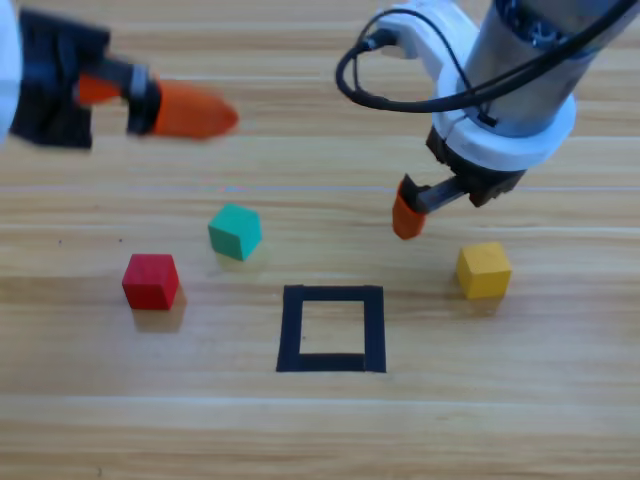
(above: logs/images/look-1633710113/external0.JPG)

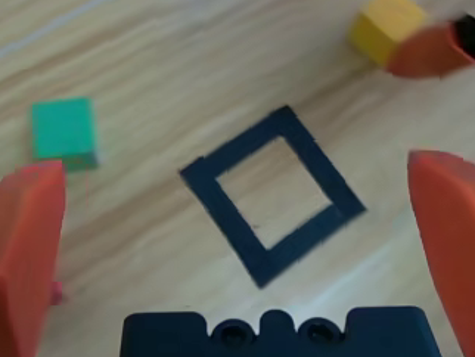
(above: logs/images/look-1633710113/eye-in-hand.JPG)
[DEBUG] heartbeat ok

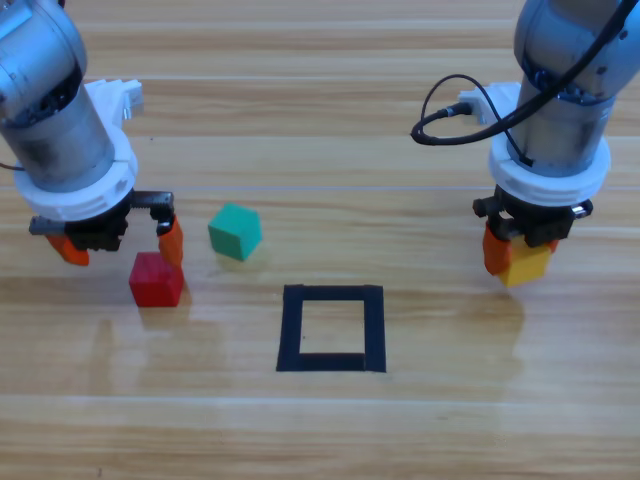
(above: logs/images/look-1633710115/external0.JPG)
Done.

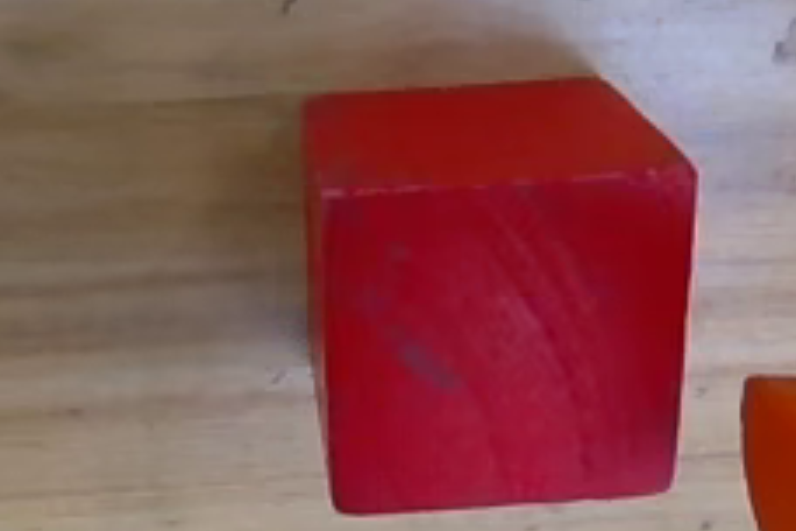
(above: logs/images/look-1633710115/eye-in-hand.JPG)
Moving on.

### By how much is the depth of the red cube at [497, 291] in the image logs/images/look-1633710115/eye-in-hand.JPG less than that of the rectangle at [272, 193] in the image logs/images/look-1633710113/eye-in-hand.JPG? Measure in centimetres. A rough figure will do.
28

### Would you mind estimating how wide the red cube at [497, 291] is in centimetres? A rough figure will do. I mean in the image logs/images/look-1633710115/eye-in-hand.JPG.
4

